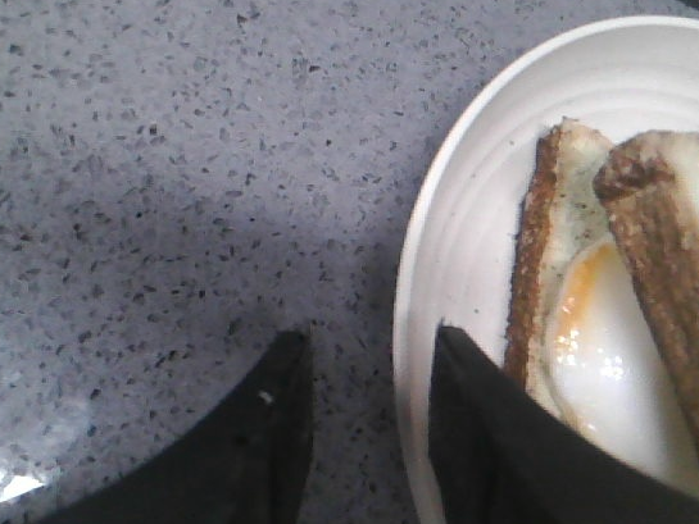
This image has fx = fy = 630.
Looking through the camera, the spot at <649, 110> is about 191 mm away.
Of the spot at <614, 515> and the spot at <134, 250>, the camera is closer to the spot at <614, 515>.
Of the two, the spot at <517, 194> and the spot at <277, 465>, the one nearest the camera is the spot at <277, 465>.
